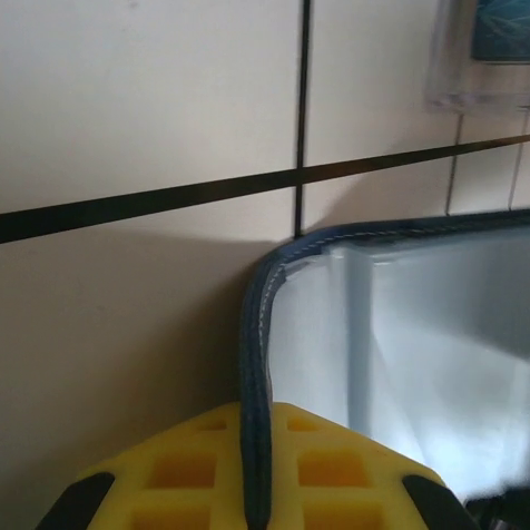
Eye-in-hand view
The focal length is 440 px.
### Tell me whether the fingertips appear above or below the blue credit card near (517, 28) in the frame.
below

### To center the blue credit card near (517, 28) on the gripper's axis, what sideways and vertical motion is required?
7.8 cm right, 7.8 cm up

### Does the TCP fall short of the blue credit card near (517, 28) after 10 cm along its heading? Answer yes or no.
no

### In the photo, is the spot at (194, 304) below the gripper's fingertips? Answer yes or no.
no

